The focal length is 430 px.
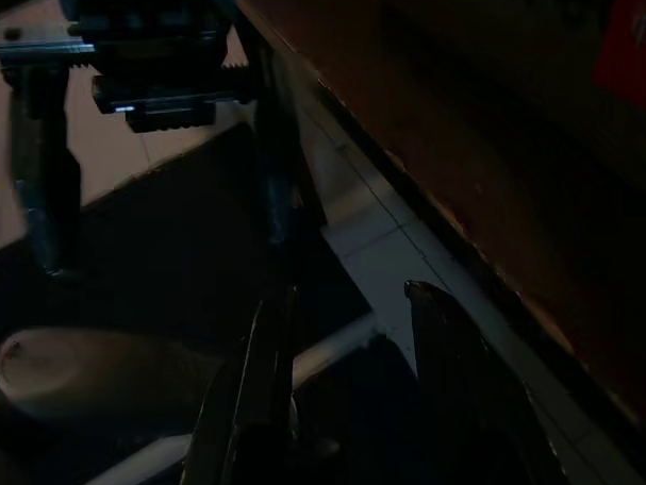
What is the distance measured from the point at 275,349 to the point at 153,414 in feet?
1.24

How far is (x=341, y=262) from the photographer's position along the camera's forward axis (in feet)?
3.71

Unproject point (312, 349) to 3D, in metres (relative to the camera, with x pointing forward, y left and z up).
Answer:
(1.011, 0.025, -0.250)

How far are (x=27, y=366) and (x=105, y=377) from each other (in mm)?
60

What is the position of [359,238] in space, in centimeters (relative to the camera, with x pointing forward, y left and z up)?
(116.0, -9.7, 1.1)

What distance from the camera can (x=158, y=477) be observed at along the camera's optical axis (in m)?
0.92

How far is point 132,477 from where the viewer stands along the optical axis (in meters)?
0.94

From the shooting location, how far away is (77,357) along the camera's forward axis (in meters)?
0.36

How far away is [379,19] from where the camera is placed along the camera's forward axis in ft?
1.17

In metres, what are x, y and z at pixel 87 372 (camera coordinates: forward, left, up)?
(0.361, 0.199, -0.110)

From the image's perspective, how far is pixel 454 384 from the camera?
7.7 cm

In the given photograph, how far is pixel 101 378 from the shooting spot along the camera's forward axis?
1.201ft

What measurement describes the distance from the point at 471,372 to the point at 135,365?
0.38 m

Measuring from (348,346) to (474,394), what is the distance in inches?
37.20

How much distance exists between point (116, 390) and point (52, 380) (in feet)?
0.17

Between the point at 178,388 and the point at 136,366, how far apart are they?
0.05 m

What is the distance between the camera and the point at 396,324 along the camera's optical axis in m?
0.99

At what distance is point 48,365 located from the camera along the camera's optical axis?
1.149ft
